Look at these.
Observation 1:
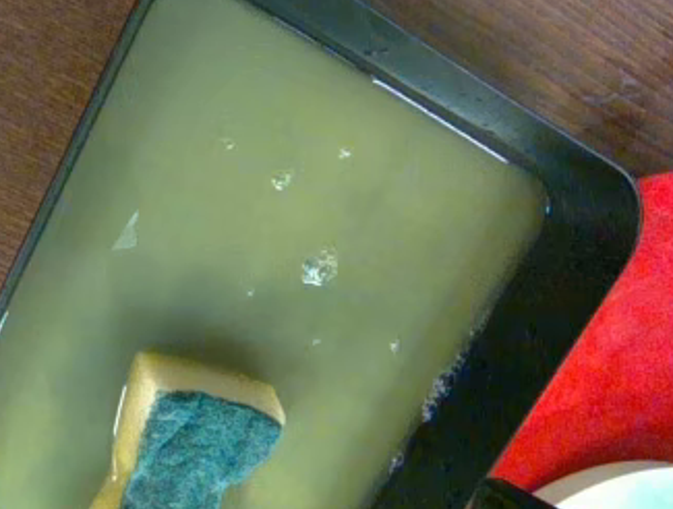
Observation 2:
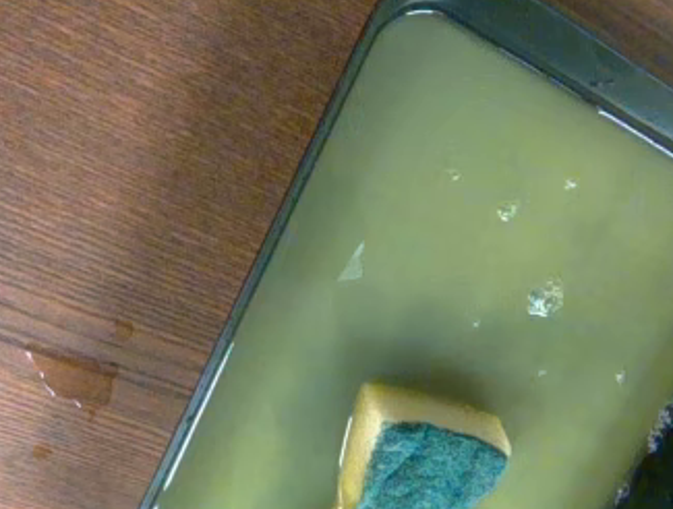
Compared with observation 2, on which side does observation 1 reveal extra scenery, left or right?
right
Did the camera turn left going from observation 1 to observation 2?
yes
